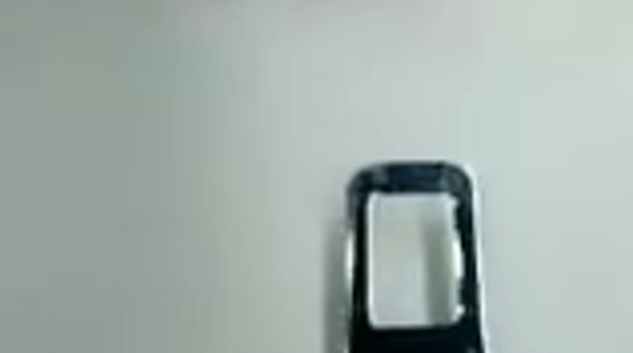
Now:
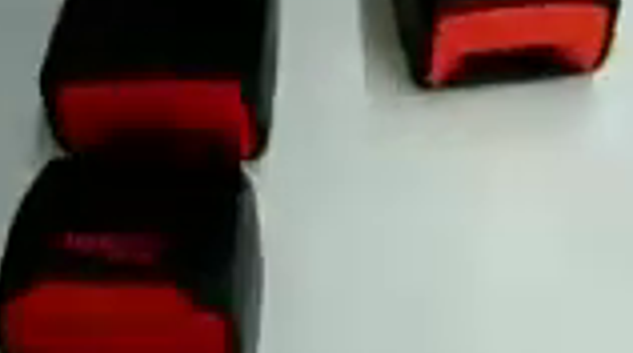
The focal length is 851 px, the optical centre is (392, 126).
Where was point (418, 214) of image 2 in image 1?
out of view
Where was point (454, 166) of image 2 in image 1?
out of view
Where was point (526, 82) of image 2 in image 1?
out of view
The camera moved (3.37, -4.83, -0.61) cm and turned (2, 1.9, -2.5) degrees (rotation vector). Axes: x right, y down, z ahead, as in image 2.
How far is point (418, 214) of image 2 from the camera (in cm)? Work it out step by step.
Match in image 1: out of view, so can't triangulate
Estimated depth ~ 19.8 cm
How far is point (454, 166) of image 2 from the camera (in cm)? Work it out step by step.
Match in image 1: out of view, so can't triangulate
Estimated depth ~ 20.5 cm
